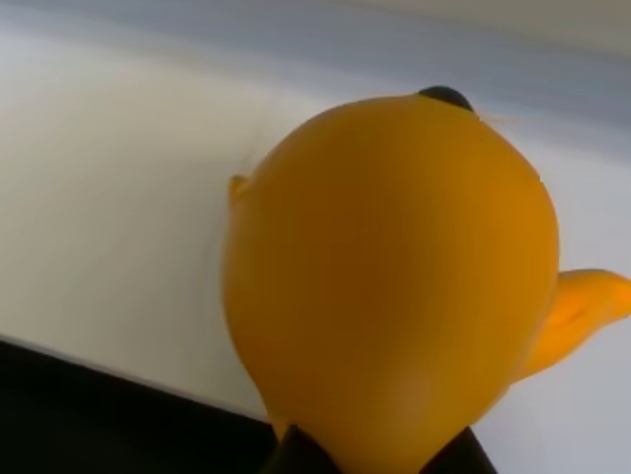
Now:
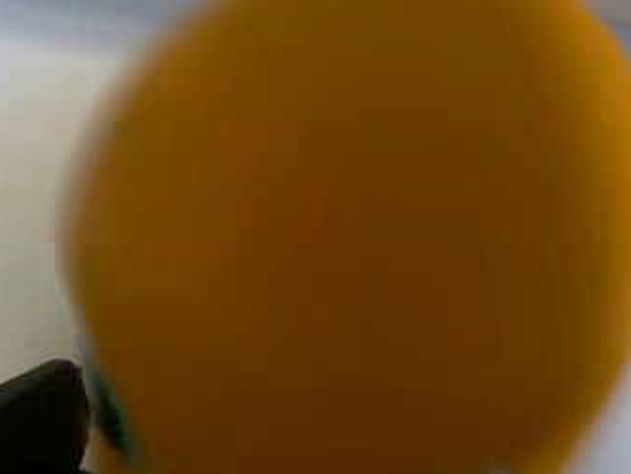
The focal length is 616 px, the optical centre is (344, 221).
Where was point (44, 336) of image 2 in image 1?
[142, 286]
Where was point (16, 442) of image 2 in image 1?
on the gripper
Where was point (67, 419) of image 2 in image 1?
on the gripper
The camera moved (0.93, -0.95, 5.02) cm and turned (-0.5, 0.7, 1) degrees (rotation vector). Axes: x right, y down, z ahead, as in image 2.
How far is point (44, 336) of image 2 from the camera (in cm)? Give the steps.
Same point in image 1: (142, 286)
Lens distortion: small
With the camera's turn undone = (142, 286) rotated by (0.5, -0.7, -1) degrees = (135, 284)
Disparity in x = 135 − 44 = 91 px
Pixels from centre = 135 − 344 = -209 px
Depth = (focal length × move right − pixels from centre × move ahead) / disparity = (616 × 0.93 − (-209) × 5.02) / 91 = (572.88 − (-1049.18)) / 91 = 1622.06 / 91 = 17.8 cm
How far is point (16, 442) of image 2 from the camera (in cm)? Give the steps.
Same point in image 1: it moves with the camera, so can't triangulate
Depth ≈ 8.0 cm
